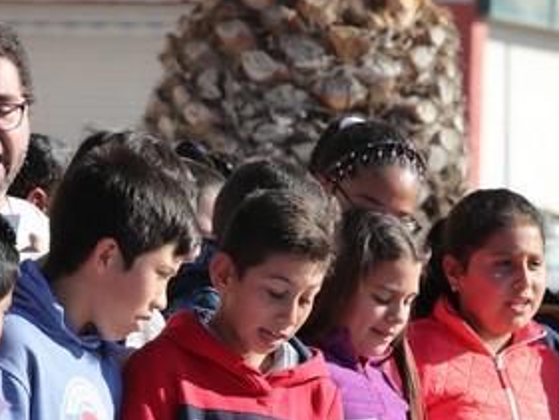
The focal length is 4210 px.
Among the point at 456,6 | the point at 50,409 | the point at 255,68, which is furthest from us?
the point at 456,6

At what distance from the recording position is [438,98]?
56.8 feet

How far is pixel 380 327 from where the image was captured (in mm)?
10426

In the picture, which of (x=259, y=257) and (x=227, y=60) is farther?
(x=227, y=60)

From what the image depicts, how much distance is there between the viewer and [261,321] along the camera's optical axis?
31.3 ft

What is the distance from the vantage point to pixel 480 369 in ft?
36.9

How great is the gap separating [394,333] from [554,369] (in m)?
1.21

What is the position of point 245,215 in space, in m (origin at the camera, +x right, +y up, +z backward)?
(-0.08, -0.01, -9.71)

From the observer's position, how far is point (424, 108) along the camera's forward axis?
17073 millimetres

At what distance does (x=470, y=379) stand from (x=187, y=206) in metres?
2.02

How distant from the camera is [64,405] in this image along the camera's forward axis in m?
8.90

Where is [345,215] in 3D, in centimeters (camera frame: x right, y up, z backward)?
(17, -2, -1061)

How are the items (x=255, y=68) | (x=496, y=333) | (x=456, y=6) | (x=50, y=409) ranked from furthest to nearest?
(x=456, y=6)
(x=255, y=68)
(x=496, y=333)
(x=50, y=409)

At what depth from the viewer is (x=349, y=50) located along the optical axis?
56.0ft

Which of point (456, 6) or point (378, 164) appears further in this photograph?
point (456, 6)

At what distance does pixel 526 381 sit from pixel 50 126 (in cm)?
2148

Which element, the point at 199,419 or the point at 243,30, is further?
the point at 243,30

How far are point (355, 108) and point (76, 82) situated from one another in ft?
52.5

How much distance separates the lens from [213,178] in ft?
40.1

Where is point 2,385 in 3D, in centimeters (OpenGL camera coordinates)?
(-57, -36, -874)

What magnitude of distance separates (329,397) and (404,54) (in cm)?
742

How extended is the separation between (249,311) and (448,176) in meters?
7.46

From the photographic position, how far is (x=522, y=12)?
32898mm
